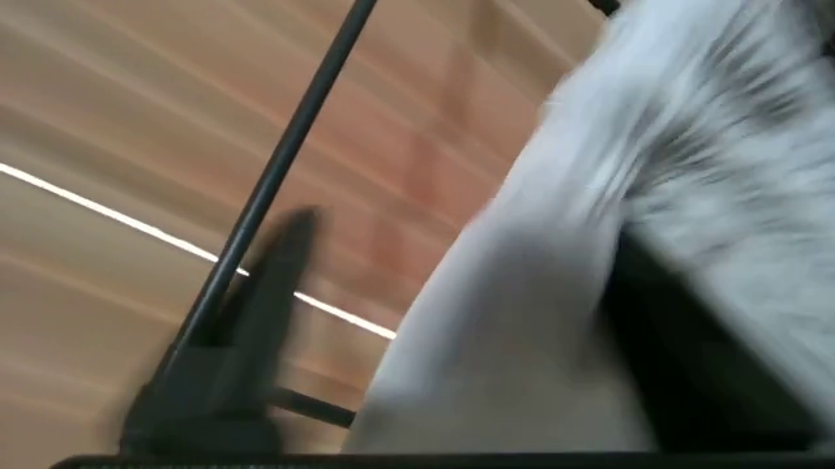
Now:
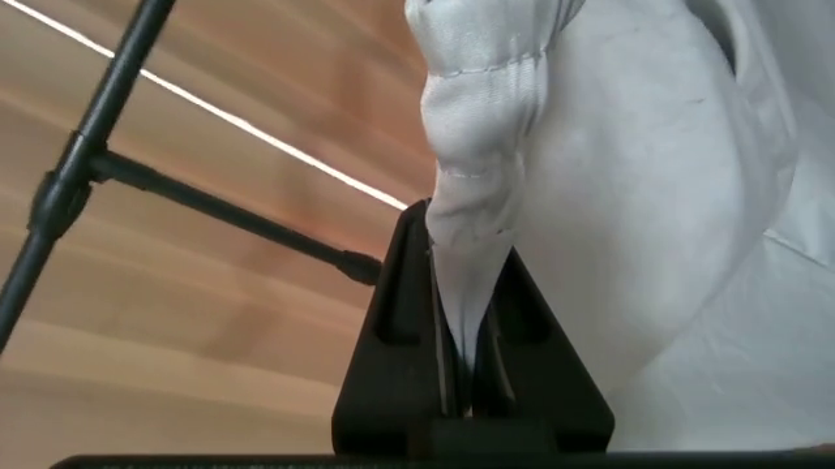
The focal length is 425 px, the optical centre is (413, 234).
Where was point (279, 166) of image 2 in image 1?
[319, 330]
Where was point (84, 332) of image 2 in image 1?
out of view
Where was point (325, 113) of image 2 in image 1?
[361, 278]
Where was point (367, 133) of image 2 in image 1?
[400, 292]
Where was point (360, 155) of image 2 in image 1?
[394, 313]
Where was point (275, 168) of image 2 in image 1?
[315, 333]
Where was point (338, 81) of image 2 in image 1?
[373, 247]
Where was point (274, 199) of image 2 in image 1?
[313, 364]
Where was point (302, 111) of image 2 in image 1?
[340, 277]
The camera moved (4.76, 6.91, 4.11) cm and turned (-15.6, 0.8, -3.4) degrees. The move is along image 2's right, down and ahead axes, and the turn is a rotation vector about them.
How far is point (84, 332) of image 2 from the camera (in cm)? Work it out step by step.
Match in image 1: out of view, so can't triangulate
Estimated depth ≈ 64.7 cm
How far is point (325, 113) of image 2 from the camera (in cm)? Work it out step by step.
Match in image 1: (361, 278)
Lens distortion: small
With the camera's turn undone = (361, 278) rotated by (15.6, -0.8, 3.4) degrees = (355, 158)
Parallax in y = 158 − 113 = 45 px
Pixels from centre = 158 − 234 = -76 px
Depth = (focal length × move down − pixels from centre × move ahead) ÷ parallax = (425 × 6.91 − (-76) × 4.11) ÷ 45 = (2936.75 − (-312.36)) ÷ 45 = 3249.11 ÷ 45 = 72.2 cm
